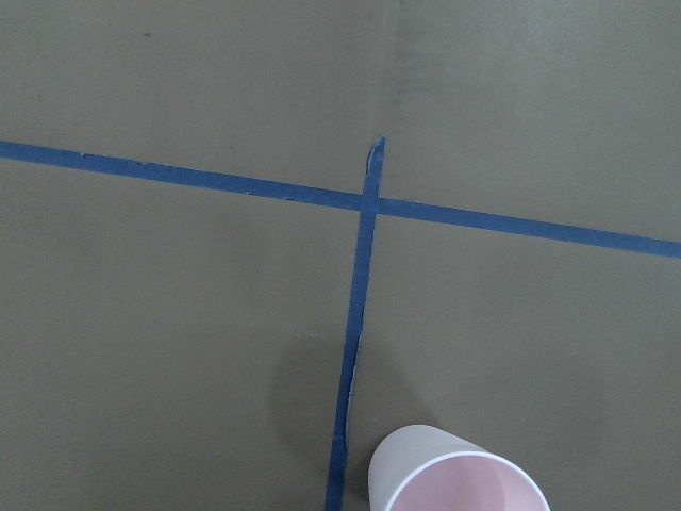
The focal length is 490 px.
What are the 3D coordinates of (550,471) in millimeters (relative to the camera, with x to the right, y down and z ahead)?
(127, 128, 298)

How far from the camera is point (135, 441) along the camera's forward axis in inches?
10.82

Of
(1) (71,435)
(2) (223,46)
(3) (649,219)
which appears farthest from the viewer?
(3) (649,219)

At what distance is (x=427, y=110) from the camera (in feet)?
1.003

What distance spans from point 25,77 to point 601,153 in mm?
351

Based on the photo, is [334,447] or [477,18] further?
[477,18]

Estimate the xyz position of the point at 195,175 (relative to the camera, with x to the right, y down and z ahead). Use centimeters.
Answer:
(-8.5, -4.8, 28.8)

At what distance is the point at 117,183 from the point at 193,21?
10.6 cm

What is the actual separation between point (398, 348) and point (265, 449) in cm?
9.6

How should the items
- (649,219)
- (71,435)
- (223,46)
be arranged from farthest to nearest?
(649,219) > (223,46) > (71,435)

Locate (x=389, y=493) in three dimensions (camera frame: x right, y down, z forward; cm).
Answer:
(2.1, 10.1, 21.2)

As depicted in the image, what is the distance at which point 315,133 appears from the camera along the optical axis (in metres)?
0.297

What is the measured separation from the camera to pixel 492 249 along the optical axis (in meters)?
0.304

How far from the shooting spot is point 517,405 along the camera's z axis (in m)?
0.299

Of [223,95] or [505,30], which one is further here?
[505,30]

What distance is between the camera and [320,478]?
0.931 feet

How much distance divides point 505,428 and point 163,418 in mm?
200

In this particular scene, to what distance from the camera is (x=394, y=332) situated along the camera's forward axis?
0.294m

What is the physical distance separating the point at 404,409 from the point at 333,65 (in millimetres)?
211

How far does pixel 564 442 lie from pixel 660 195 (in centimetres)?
16.9

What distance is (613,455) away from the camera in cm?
30.3

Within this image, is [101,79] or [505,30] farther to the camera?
[505,30]

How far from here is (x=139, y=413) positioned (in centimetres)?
27.6
